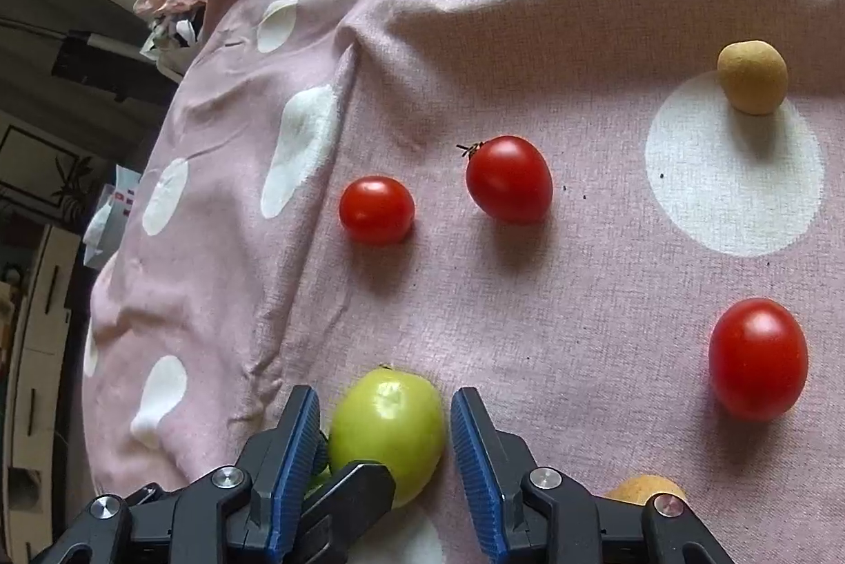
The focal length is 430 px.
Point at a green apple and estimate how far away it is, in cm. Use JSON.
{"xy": [388, 418], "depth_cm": 11.5}
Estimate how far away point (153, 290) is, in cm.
27.8
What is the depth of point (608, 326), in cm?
11.3
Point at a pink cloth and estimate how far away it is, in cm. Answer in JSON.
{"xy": [358, 50], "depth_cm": 17.5}
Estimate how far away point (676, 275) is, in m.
0.104
